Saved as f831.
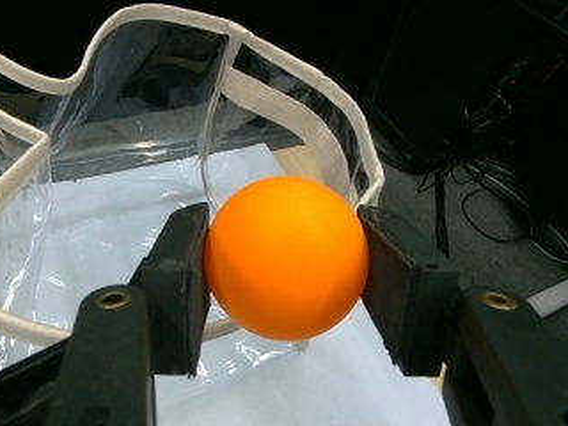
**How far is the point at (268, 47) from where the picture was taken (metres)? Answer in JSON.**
{"result_m": 0.28}

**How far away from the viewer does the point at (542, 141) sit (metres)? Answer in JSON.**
{"result_m": 1.58}

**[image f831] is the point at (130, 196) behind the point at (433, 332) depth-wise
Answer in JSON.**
{"result": true}

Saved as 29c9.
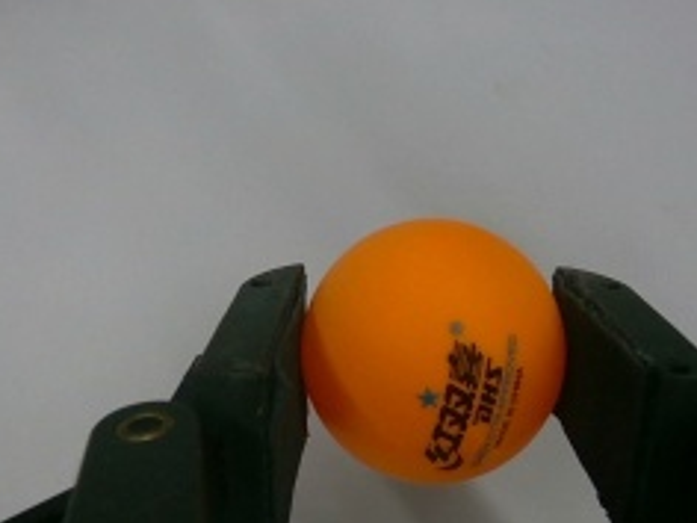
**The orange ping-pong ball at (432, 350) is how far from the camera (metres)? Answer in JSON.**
{"result_m": 0.07}

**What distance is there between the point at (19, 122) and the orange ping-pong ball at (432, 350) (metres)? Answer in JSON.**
{"result_m": 0.15}

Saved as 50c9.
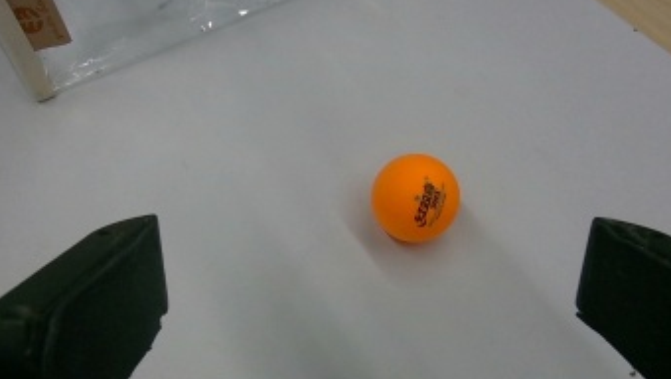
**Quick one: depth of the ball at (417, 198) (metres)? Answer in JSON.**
{"result_m": 0.18}

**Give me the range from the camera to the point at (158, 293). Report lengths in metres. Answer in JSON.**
{"result_m": 0.08}

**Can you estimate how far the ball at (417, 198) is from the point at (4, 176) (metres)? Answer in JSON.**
{"result_m": 0.20}

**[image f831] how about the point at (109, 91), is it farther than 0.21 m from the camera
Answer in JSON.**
{"result": true}

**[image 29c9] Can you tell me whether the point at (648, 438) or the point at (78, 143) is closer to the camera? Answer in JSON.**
{"result": "point at (648, 438)"}

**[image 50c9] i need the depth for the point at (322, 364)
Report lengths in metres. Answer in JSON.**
{"result_m": 0.18}

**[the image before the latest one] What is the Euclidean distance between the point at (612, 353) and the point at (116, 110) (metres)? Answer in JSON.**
{"result_m": 0.14}

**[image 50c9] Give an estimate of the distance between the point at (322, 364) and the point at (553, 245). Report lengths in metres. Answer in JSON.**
{"result_m": 0.13}

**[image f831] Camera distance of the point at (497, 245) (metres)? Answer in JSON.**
{"result_m": 1.50}

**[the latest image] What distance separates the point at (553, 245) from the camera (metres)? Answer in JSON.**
{"result_m": 0.21}

